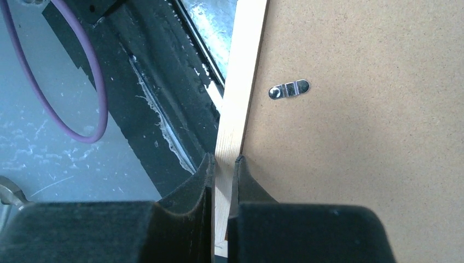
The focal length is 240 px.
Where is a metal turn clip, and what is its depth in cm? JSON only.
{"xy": [289, 89], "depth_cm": 13.4}
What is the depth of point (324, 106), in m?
0.140
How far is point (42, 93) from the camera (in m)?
0.269
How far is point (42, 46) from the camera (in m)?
0.251
